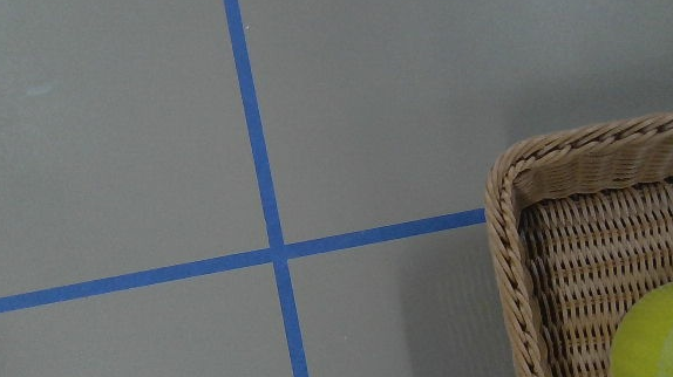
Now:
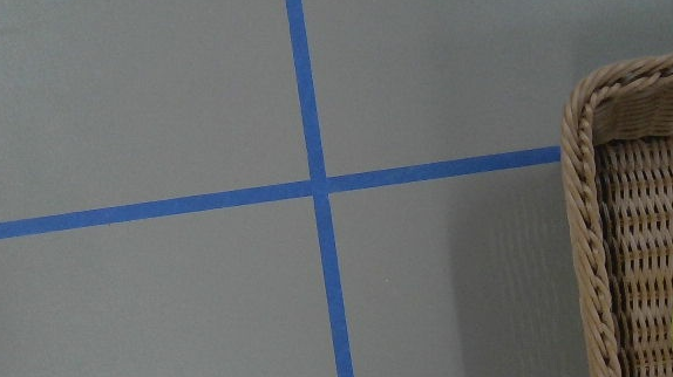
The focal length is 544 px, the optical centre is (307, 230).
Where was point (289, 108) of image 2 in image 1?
[247, 183]
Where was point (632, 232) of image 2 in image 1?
[567, 283]
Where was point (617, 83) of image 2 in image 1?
[532, 157]
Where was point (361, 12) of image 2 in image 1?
[309, 93]
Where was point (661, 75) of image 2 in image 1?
[572, 147]
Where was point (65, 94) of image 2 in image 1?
[43, 180]
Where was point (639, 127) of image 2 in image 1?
[566, 187]
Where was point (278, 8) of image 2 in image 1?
[234, 93]
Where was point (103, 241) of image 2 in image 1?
[83, 314]
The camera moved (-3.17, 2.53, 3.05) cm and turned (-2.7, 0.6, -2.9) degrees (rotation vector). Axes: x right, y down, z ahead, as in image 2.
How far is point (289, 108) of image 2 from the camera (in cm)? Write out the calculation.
In image 1: (247, 183)
Lens distortion: small
Without the rotation = (247, 183) rotated by (2.7, -0.6, 2.9) degrees = (244, 154)
Parallax in y = 154 - 108 = 46 px
Pixels from centre = 154 - 230 = -76 px
Depth = (focal length × move down - pixels from centre × move ahead) / parallax = (544 × 2.53 - (-76) × 3.05) / 46 = (1376.32 - (-231.8)) / 46 = 1608.12 / 46 = 35.0 cm
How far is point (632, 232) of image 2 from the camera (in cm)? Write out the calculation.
In image 1: (567, 283)
Lens distortion: small
Without the rotation = (567, 283) rotated by (2.7, -0.6, 2.9) degrees = (557, 270)
Parallax in x = 557 - 632 = -75 px
Pixels from centre = 557 - 307 = 250 px
Depth = (focal length × move right - pixels from centre × move ahead) / parallax = (544 × (-3.17) - 250 × 3.05) / (-75) = (-1724.48 - 762.5) / (-75) = -2486.98 / (-75) = 33.2 cm
